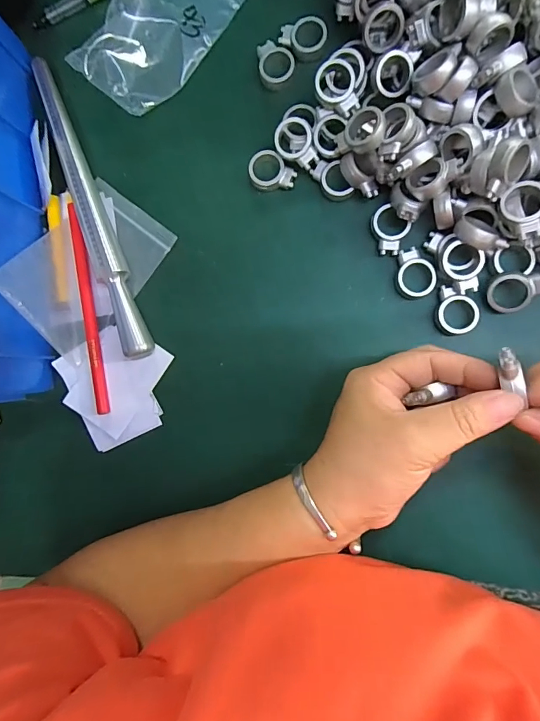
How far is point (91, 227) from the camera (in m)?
0.285
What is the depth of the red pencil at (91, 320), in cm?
29.7
